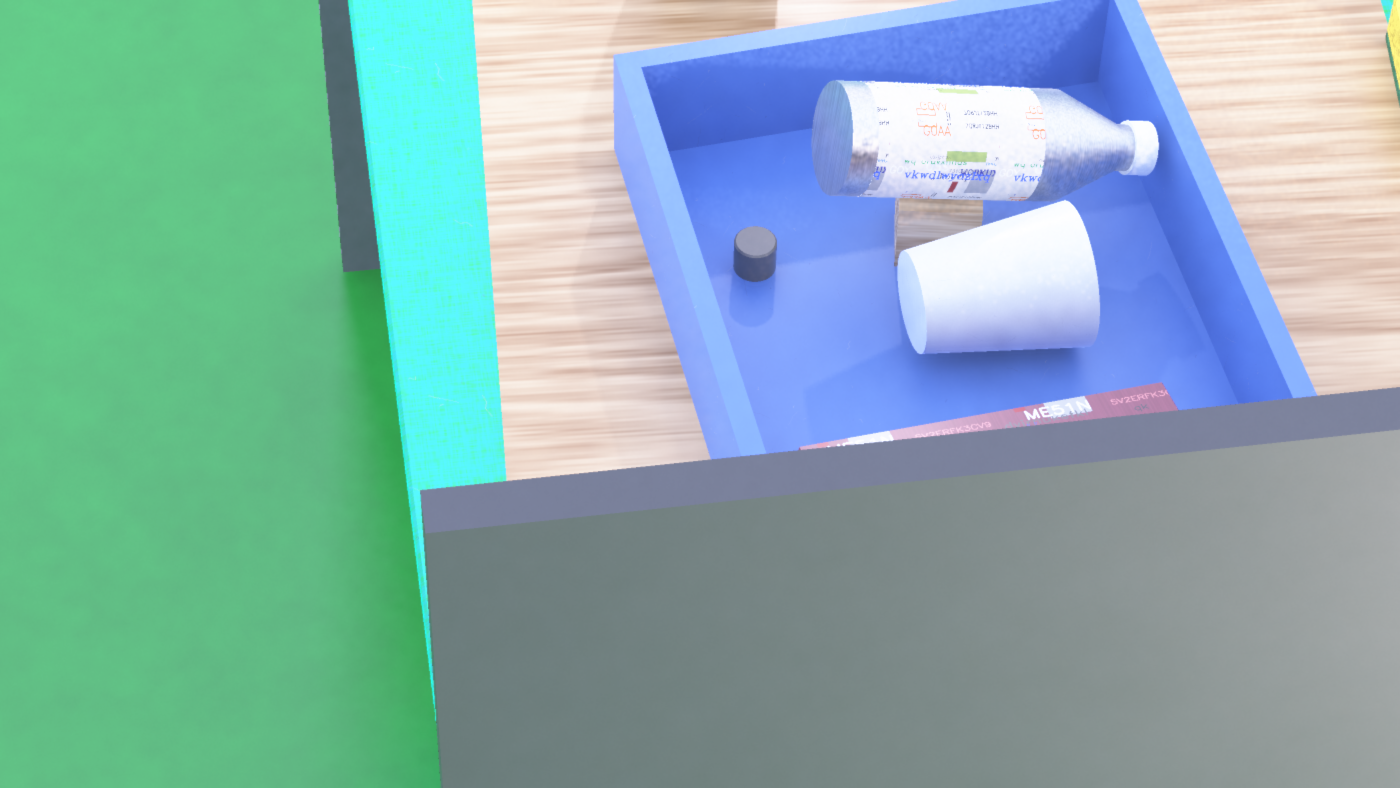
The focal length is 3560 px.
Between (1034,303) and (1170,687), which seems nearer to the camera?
(1170,687)

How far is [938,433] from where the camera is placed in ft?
5.99

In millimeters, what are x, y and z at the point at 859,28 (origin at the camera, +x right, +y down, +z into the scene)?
(90, -206, 2006)

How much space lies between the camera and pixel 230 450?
288.3 cm

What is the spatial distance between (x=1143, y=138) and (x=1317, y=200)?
0.426ft

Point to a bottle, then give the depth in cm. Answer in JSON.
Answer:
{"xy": [968, 142], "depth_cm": 191.2}

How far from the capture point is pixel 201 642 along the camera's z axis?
2.76 m

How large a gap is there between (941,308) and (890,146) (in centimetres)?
9.1

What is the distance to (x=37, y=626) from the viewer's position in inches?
108.98

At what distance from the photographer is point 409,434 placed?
1911mm

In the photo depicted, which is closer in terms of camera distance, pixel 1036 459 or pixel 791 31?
pixel 1036 459

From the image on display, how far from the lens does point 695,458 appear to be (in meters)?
1.90

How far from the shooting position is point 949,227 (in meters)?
1.96

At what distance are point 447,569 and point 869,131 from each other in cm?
65.4

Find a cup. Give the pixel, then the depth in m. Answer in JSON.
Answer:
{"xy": [1003, 286], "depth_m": 1.892}

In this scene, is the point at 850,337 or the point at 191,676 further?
the point at 191,676

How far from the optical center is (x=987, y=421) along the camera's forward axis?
6.007 ft

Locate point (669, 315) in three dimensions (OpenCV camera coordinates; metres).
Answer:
(-0.017, -0.043, 1.955)

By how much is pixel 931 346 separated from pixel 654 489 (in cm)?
63.0
